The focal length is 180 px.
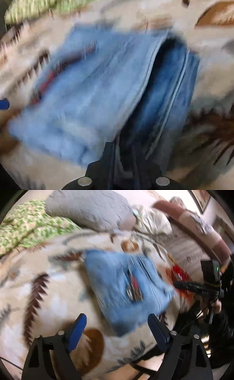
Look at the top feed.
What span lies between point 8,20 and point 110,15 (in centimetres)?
59.9

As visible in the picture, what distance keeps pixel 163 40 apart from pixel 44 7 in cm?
59.7

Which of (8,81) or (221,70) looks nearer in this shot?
(221,70)

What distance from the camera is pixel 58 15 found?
1.879ft

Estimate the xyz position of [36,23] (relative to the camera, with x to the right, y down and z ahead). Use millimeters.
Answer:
(-316, -280, 609)

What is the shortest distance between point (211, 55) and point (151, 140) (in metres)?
0.128

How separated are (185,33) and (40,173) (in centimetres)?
33.2

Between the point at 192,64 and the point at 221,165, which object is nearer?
the point at 221,165

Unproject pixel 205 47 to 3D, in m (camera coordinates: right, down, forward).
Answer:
(0.137, -0.074, 0.248)

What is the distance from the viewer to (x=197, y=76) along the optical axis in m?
0.194

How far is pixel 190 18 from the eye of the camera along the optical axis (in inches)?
12.12

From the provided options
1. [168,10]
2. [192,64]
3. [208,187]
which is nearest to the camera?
[208,187]

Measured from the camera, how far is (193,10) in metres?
0.319

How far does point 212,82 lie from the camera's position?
17.8 cm

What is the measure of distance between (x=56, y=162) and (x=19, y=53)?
1.471ft

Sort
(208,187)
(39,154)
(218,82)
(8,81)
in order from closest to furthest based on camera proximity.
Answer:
(208,187)
(218,82)
(39,154)
(8,81)

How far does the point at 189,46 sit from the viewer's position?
0.265 meters

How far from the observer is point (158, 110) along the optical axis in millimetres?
181

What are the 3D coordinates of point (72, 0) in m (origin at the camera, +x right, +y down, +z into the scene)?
(-0.155, -0.329, 0.547)

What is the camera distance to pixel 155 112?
180 mm

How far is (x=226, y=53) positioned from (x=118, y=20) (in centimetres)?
27.8

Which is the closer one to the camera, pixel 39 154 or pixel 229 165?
pixel 229 165

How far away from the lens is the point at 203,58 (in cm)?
20.3
